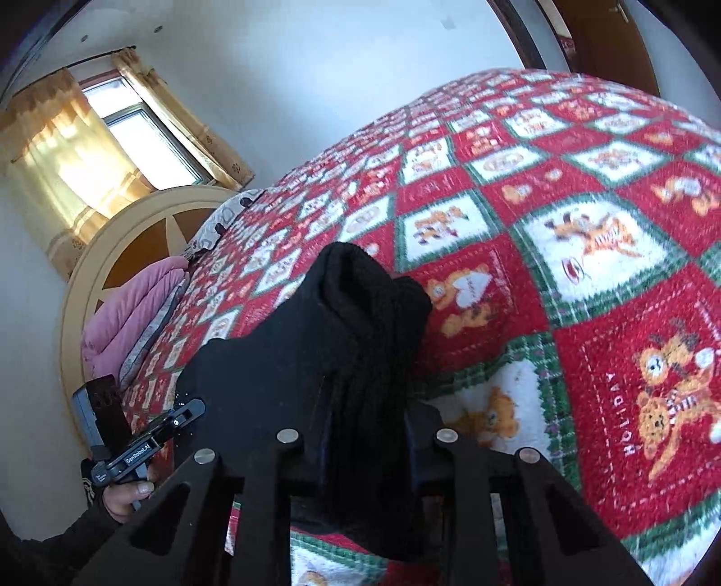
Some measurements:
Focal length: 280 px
### What depth would a depth sensor at the camera report for pixel [180, 116]? In m, please. Digits only.
1.308

### What's the range from the camera to pixel [472, 455]? In m, please. Digits only.
0.064

### The bedspread at [563, 225] and pixel [239, 144]: which one is nearer to the camera?
bedspread at [563, 225]

### How far away from the viewer does pixel [466, 137] sit? In m, please. Digits only.
0.372

### is pixel [206, 460] closer than 0.026 meters to the camera
Answer yes or no.
No

